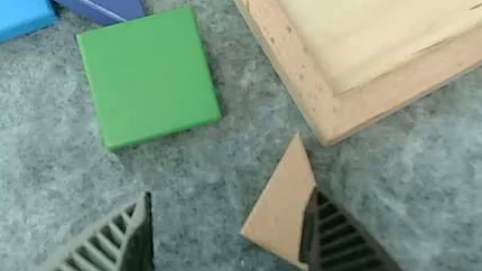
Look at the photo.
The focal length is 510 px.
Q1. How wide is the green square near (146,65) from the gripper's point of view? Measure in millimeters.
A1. Best guess: 30 mm.

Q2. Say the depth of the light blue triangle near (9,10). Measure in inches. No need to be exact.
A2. Roughly 6 in from the viewpoint.

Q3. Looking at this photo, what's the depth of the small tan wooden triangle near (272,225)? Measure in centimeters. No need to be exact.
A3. Roughly 13 cm from the viewpoint.

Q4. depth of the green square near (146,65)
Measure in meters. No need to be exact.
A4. Approximately 0.13 m.

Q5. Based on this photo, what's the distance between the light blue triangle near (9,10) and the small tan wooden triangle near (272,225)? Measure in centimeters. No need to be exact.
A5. My estimate is 10 cm.

